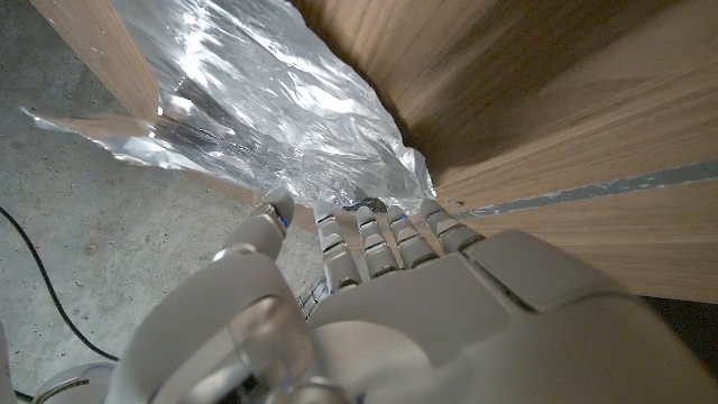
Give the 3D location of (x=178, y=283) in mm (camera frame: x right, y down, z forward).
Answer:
(-500, 196, 715)

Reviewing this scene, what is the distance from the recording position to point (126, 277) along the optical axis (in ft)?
2.201

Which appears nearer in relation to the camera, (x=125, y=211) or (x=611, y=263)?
(x=611, y=263)

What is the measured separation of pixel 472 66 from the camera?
141mm

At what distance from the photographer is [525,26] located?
115 millimetres

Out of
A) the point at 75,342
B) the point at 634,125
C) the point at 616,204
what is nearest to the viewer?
the point at 634,125

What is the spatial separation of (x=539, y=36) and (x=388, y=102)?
91 mm

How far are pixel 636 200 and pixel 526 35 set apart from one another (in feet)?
0.540

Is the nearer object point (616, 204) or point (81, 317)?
point (616, 204)

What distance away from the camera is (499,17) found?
115 millimetres

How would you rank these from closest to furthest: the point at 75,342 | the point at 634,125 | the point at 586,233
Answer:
the point at 634,125 → the point at 586,233 → the point at 75,342

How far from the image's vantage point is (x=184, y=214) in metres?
0.747

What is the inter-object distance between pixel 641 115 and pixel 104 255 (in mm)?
982

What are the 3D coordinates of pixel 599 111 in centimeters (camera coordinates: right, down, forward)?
(13.6, -4.9, 13.8)

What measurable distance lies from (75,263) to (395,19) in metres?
0.914

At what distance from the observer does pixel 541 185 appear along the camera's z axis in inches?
8.39

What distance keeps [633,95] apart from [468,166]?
0.350 ft

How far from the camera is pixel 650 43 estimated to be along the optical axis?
0.105 meters

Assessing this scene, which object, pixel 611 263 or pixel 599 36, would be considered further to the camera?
pixel 611 263

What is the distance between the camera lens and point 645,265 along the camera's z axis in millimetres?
272

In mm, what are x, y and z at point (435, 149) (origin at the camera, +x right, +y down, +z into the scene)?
(72, -47, 219)

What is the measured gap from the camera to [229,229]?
0.785m

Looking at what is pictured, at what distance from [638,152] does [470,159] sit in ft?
0.315
